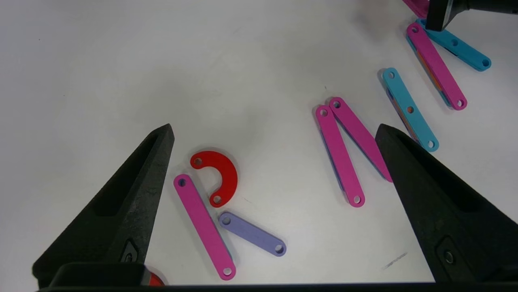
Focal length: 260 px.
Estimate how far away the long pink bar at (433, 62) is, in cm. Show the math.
True size ≈ 13.0 cm
Edges: (410, 24), (462, 109)
Size in pixels = sqrt((462 - 410)^2 + (109 - 24)^2) = 100 px
Distance = focal length * true size / size in pixels = 260 * 13.0 / 100 = 33.8 cm
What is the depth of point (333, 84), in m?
0.334
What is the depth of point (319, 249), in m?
0.315
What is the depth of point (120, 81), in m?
0.317
